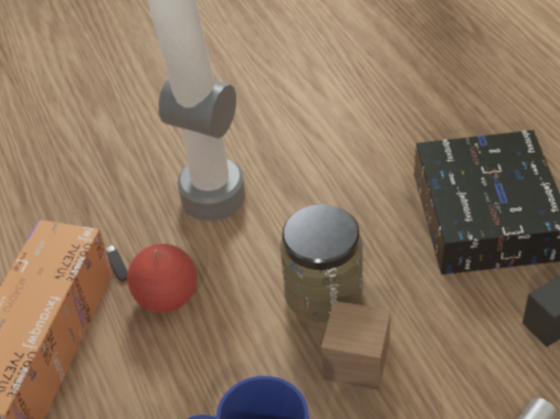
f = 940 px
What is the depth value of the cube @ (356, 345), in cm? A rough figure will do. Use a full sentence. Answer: In camera coordinates, the cube @ (356, 345) has a depth of 82 centimetres.
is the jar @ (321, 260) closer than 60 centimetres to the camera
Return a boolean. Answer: False
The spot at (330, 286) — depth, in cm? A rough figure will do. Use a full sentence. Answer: The distance between the lens and the spot at (330, 286) is 86 centimetres.
